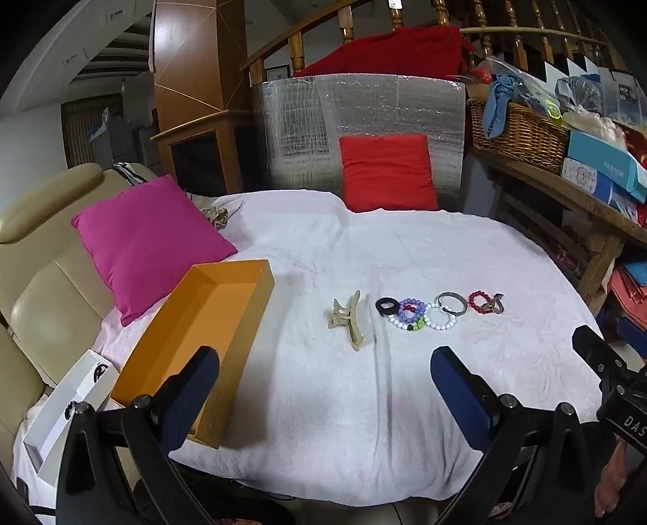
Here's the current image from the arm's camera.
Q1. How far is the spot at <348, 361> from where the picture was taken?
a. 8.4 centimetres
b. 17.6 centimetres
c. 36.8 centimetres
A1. c

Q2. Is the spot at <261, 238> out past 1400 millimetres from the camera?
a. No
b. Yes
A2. a

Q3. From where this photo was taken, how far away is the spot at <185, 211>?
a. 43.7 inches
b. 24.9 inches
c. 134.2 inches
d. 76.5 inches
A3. b

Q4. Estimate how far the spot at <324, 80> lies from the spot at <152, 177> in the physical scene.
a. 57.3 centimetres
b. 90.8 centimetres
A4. b

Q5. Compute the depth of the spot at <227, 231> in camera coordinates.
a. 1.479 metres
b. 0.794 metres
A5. b

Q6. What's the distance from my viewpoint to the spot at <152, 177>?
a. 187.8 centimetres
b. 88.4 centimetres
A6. b

